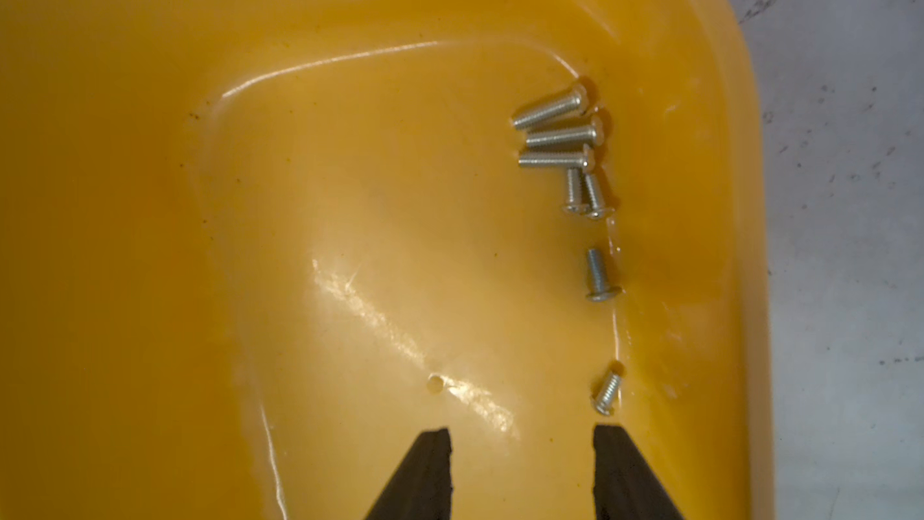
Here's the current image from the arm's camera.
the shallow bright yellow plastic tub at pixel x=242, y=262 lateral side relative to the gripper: Left.
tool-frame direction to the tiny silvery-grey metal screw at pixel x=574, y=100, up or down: Up.
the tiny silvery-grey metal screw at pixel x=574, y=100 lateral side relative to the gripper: Right.
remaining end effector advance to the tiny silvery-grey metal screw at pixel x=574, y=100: 7.1 centimeters.
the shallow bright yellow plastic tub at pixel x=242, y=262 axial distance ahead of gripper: 6.1 centimeters.
